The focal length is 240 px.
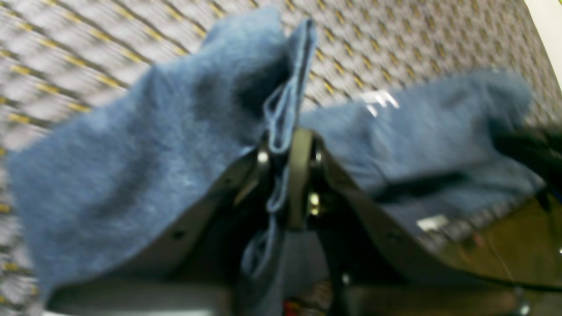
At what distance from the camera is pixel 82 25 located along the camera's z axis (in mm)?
184

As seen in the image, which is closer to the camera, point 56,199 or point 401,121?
point 56,199

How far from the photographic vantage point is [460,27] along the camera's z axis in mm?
313

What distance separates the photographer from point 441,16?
30.6cm

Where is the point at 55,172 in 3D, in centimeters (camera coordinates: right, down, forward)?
(-13.7, 0.7, 14.0)

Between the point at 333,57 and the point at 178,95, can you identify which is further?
the point at 333,57

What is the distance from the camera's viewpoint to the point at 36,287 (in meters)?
0.144

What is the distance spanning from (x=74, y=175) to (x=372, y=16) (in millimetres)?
313

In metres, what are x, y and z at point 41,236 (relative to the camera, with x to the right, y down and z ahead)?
(-0.143, 0.044, 0.137)

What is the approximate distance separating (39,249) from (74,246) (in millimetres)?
21

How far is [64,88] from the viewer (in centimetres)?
17.2

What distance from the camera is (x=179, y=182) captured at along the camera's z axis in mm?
157

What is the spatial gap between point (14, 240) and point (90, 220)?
53mm

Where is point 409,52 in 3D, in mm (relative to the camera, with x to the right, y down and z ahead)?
(145, -126, 277)

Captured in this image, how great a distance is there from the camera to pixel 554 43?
37.6cm

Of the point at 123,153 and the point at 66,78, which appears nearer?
the point at 123,153

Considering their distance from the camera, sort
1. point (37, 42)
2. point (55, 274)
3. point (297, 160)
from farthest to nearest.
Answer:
point (37, 42)
point (55, 274)
point (297, 160)

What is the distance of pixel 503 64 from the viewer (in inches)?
12.87

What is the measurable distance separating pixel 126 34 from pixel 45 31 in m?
0.055

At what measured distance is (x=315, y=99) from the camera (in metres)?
0.226

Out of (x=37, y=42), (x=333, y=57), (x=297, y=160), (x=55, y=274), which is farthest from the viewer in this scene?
(x=333, y=57)

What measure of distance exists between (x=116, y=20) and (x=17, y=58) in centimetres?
7.2

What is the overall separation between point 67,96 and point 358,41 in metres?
0.267
